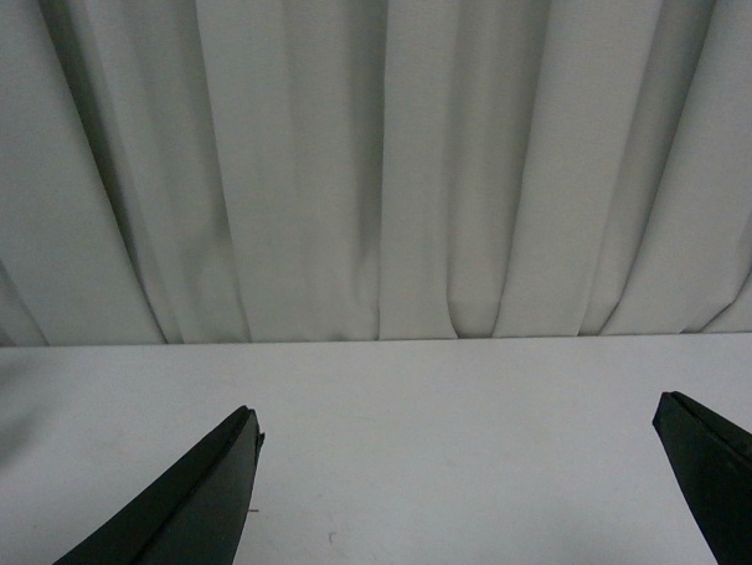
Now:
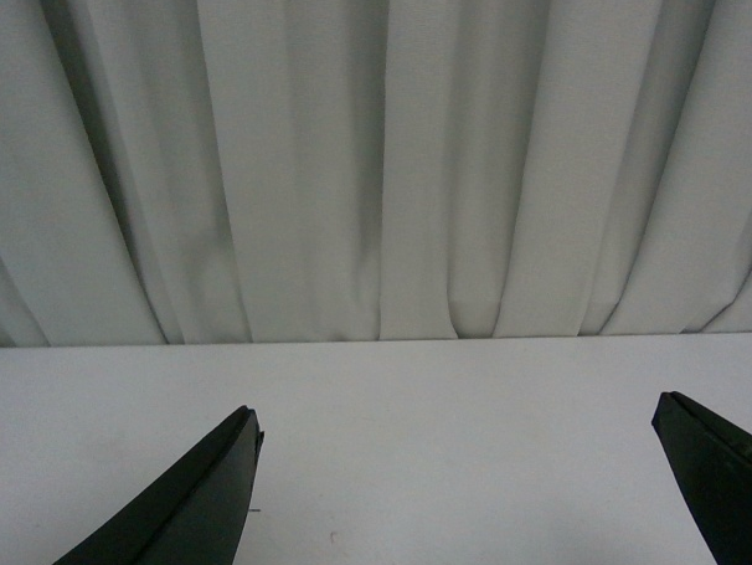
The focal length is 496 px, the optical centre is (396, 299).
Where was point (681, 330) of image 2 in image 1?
[682, 330]
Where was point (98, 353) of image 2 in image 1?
[97, 353]
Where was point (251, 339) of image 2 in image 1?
[250, 339]
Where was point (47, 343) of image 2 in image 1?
[46, 342]
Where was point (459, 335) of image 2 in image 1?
[459, 335]
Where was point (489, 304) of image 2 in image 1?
[489, 304]
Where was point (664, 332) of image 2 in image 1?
[664, 332]
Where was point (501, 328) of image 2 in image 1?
[501, 328]
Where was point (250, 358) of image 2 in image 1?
[249, 358]
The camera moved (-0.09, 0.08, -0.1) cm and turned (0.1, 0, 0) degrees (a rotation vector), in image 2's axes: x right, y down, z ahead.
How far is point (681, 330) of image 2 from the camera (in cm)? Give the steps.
Same point in image 1: (682, 330)
Lens distortion: small
Without the rotation = (682, 330) rotated by (-0.1, 0, 0) degrees = (682, 331)
Parallax in x = 682 − 681 = 1 px, too small to triangulate
Depth ≈ 55.0 cm
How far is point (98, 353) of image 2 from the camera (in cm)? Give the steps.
Same point in image 1: (97, 353)
Lens distortion: small
Without the rotation = (97, 353) rotated by (-0.1, 0, 0) degrees = (97, 354)
Parallax in x = 97 − 98 = -1 px, too small to triangulate
Depth ≈ 53.8 cm
